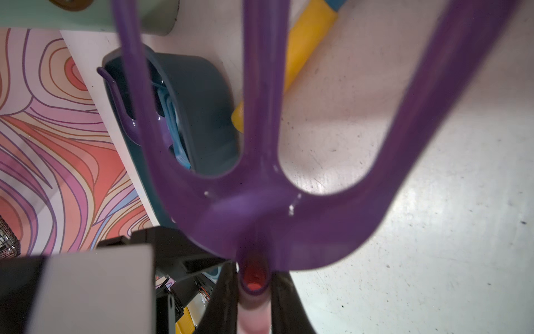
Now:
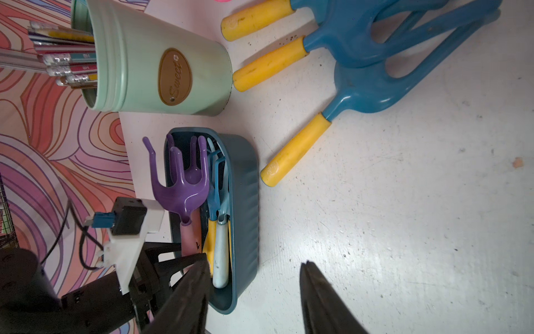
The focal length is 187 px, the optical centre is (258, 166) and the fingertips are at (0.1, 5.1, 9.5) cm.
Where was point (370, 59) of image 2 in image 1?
out of view
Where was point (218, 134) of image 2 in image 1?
[156, 55]
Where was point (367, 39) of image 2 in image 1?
out of view
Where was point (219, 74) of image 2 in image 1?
out of view
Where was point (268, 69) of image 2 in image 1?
out of view
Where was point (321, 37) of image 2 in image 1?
out of view
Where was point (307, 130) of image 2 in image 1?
[296, 35]
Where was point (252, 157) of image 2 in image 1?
[222, 91]
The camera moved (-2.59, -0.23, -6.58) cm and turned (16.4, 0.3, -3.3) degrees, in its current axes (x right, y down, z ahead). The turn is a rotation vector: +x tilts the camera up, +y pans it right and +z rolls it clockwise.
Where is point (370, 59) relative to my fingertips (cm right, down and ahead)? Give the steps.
Same point in image 1: out of view, so can't triangulate
Estimated depth ≈ 14.8 cm
Right of the camera ≈ 8.9 cm
Down from the camera ≈ -7.9 cm
From the fingertips = (right, down, depth) - fingertips = (8.9, -7.9, 14.8) - (0.1, 5.1, 9.5) = (8.8, -13.0, 5.3) cm
Between the fingers? no
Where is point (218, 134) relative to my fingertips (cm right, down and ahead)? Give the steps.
Same point in image 1: (156, 55)
Lens distortion: small
With the camera's turn undone = (156, 55) rotated by (-16.4, -0.3, 3.3) degrees = (171, 113)
Shift in x = 171 - 218 = -47 px
Pixels from centre = 171 - 258 = -87 px
Depth = (focal length * move right - pixels from centre * move ahead) / shift = (187 * (-2.59) - (-87) * (-6.58)) / (-47) = (-484.33 - 572.46) / (-47) = -1056.79 / (-47) = 22.5 cm
Right of the camera ≈ -4.9 cm
Down from the camera ≈ -3.6 cm
From the fingertips = (right, down, depth) - fingertips = (-4.9, -3.6, 22.5) - (0.1, 5.1, 9.5) = (-5.0, -8.7, 13.0) cm
Between the fingers? no
